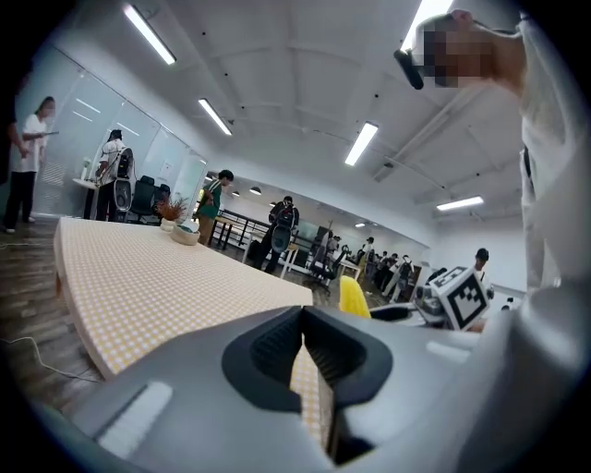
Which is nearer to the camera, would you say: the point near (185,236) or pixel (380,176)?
The point near (185,236)
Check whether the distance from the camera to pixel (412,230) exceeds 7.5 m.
No
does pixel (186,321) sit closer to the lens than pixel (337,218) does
Yes
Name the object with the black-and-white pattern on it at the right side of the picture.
It is a white cube-shaped block with black square fiducial markers on its faces.
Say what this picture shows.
A gripper with dark jaws is in front of a table with a checkered cloth in a large, bright room where several people are standing.
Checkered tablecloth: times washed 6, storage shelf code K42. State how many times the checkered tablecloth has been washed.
6 times
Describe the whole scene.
A fisheye view looks past a grey gripper with black jaws toward a table covered in a checkered cloth, with a plant and a basket-like container at its far end. Several people stand around the large room, some wearing backpack-like gear, and a person with a blurred face is close by at the upper right. Long lights hang from the white ceiling, and there are glass panels along the left wall.
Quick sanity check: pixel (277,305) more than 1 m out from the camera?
No
